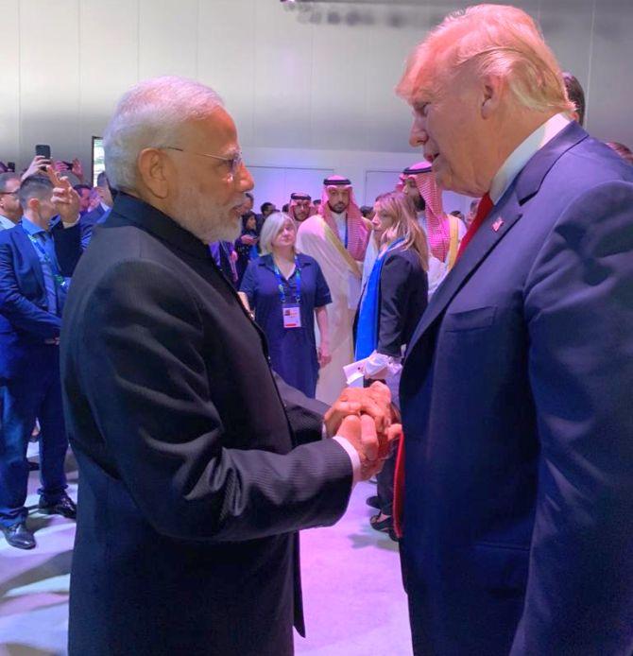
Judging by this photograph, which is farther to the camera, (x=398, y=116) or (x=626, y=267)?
(x=398, y=116)

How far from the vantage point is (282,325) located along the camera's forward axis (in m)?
4.48

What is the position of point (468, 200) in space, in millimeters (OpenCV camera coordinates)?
(2402, -2012, 10922)

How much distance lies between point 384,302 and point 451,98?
8.93 feet

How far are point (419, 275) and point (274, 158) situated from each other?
751 cm

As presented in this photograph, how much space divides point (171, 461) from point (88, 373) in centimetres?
20

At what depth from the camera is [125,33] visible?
10.6 meters

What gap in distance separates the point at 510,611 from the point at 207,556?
537 mm

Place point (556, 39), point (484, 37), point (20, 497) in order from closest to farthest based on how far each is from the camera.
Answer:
point (484, 37) < point (20, 497) < point (556, 39)

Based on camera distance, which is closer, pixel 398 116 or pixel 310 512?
pixel 310 512

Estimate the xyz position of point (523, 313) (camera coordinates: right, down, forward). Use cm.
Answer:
(28, -2, 94)

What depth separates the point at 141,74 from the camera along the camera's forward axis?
10.6 m

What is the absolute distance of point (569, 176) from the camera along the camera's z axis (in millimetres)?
970

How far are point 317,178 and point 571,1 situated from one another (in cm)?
475

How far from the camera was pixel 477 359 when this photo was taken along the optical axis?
39.3 inches

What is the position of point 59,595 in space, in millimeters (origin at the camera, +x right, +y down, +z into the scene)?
(-1124, 1169, 3021)

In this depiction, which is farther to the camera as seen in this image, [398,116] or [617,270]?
[398,116]

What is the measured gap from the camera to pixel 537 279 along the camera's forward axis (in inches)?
36.0

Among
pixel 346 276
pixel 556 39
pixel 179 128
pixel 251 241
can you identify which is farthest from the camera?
pixel 556 39

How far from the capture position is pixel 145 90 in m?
1.29

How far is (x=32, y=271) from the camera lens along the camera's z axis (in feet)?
12.0

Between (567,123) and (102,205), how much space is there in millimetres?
4223

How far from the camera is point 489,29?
41.6 inches
